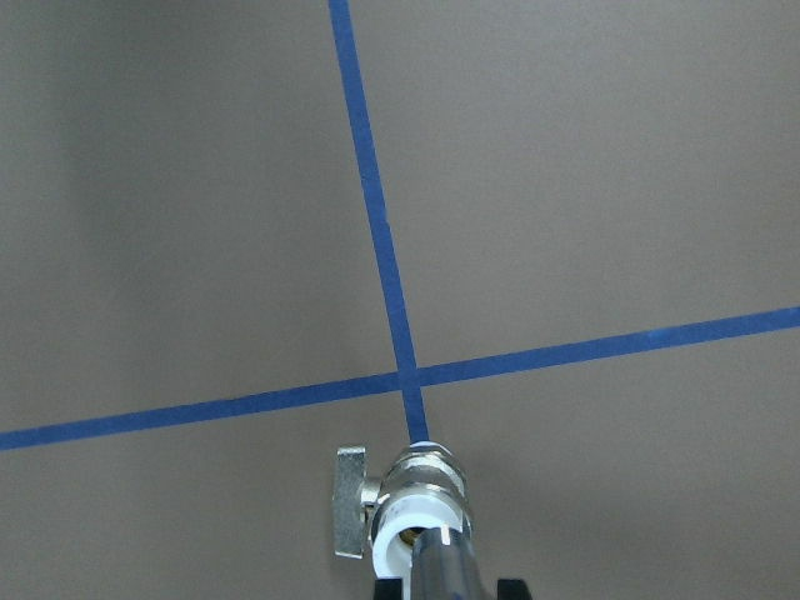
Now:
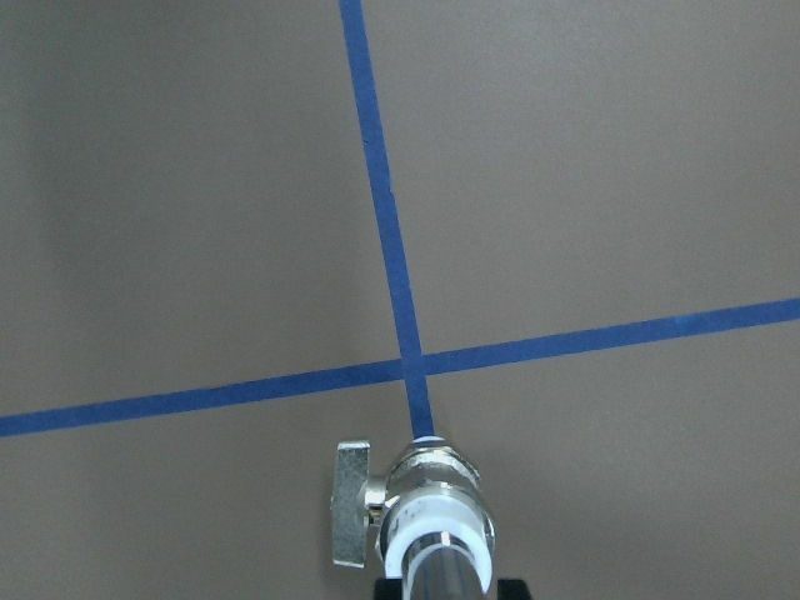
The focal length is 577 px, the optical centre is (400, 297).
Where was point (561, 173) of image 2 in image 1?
[541, 200]
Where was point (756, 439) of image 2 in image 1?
[729, 444]
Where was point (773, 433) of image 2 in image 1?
[745, 438]
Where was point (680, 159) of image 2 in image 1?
[651, 185]
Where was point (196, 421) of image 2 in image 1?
[217, 429]
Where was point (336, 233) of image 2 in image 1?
[338, 259]
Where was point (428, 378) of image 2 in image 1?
[422, 389]
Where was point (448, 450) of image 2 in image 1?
[437, 455]
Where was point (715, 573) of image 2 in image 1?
[693, 569]
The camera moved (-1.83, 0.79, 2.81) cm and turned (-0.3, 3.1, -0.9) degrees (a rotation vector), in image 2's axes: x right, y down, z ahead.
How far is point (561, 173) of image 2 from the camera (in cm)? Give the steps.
In image 1: (541, 200)
Lens distortion: small
With the camera's turn undone = (541, 200) rotated by (0.3, -3.1, 0.9) degrees = (510, 200)
Shift in x = 510 - 561 = -51 px
Pixels from centre = 510 - 400 = 110 px
Depth = (focal length × move right - pixels from centre × move ahead) / shift = (577 × (-1.83) - 110 × 2.81) / (-51) = (-1055.91 - 309.1) / (-51) = -1365.01 / (-51) = 26.8 cm
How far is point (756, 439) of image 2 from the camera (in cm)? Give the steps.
In image 1: (729, 444)
Lens distortion: small
With the camera's turn undone = (729, 444) rotated by (0.3, -3.1, 0.9) degrees = (686, 441)
Shift in x = 686 - 756 = -70 px
Pixels from centre = 686 - 400 = 286 px
Depth = (focal length × move right - pixels from centre × move ahead) / shift = (577 × (-1.83) - 286 × 2.81) / (-70) = (-1055.91 - 803.66) / (-70) = -1859.57 / (-70) = 26.6 cm
